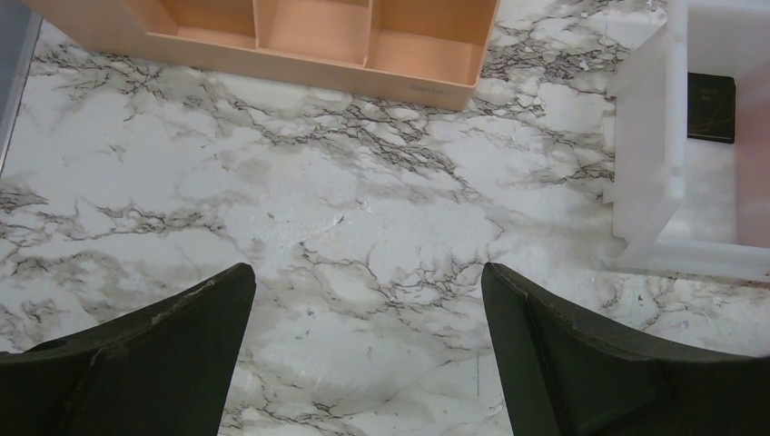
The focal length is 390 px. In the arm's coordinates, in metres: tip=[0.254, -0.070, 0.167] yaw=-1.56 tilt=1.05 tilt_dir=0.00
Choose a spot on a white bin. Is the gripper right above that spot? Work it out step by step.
White bin: pixel (717, 222)
Where the gripper would land: (375, 282)
Offset right in the picture: about 0.274 m
Offset up in the picture: about 0.045 m
Picture right, in the arm's axes = (cos(yaw), sin(yaw)) = (cos(-1.56), sin(-1.56)) = (0.011, -1.000)
Picture up, in the arm's axes = (-sin(yaw), cos(yaw)) = (1.000, 0.011)
Move = offset right * picture right + offset up * picture up = 0.274 * (0.011, -1.000) + 0.045 * (1.000, 0.011) = (0.048, -0.274) m
Target = tip + move = (0.254, -0.070) + (0.048, -0.274) = (0.302, -0.344) m
Length of the move = sqrt(0.048^2 + (-0.274)^2) = 0.278 m
Lined up (within 0.02 m)? 0.278 >= 0.02, so no
